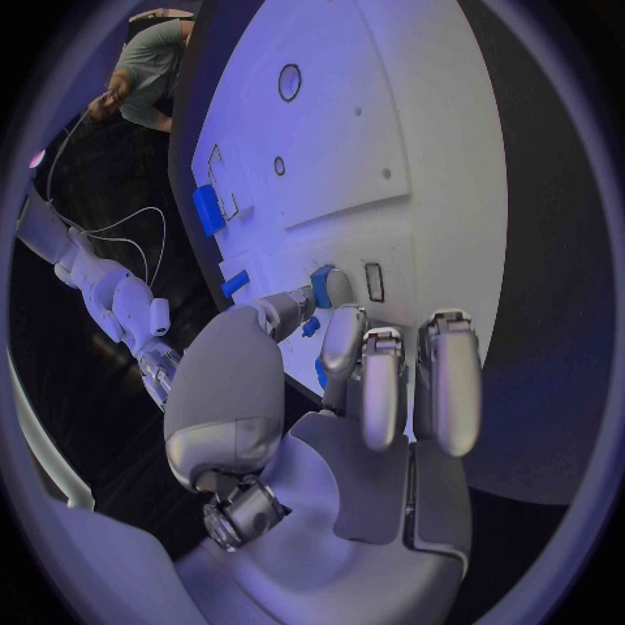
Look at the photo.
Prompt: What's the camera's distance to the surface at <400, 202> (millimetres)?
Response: 85 mm

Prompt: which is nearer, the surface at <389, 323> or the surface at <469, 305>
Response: The surface at <469, 305>

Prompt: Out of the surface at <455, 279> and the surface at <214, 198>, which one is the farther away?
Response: The surface at <214, 198>

